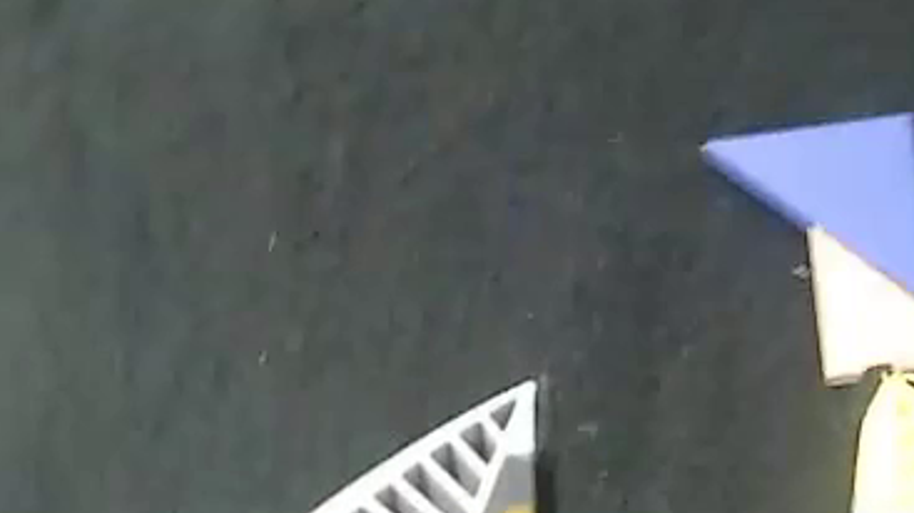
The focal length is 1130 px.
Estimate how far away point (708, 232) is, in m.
0.262
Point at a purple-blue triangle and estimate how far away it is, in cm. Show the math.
Pixel: (845, 180)
Edges: (824, 229), (892, 116)
Span in pixels = sqrt((892 - 824)^2 + (229 - 116)^2) = 132 px
Real span ≈ 3.0 cm
Distance = focal length * real span / span in pixels = 1130 * 3.0 / 132 = 25.7 cm
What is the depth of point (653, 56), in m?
0.282
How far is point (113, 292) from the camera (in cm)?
29.7
